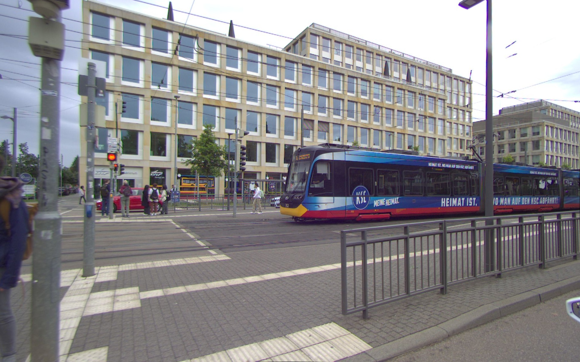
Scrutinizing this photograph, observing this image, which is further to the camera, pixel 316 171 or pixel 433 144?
pixel 433 144

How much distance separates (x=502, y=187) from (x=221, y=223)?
755 inches

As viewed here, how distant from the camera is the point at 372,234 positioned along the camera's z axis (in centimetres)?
995

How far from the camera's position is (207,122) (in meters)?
28.8

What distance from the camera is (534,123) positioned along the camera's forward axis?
3093 inches

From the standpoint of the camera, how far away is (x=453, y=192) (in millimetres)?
17066

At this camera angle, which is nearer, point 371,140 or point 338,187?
point 338,187

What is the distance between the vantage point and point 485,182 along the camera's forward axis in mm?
4883

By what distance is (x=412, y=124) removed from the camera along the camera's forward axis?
5339cm

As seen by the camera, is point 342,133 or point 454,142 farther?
point 454,142

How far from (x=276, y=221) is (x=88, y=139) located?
2646 centimetres

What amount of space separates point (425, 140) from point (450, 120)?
2800 cm

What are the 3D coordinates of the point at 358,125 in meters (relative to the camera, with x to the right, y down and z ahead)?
(10.33, -8.73, 46.74)

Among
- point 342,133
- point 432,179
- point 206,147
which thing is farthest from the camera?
point 342,133

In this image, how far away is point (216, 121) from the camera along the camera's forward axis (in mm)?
35935

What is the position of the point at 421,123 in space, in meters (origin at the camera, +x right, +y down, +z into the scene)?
(23.59, -10.53, 54.41)

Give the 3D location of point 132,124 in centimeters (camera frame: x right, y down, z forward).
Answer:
(-1680, -597, 3122)

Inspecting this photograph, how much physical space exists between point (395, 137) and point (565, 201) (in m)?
27.9

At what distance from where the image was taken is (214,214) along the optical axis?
16.0 metres

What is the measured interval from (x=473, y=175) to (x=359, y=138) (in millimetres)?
29207

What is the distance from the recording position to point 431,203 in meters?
16.2

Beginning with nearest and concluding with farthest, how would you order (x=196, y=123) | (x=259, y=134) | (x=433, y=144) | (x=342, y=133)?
(x=196, y=123) < (x=259, y=134) < (x=342, y=133) < (x=433, y=144)

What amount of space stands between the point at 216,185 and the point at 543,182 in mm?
31231
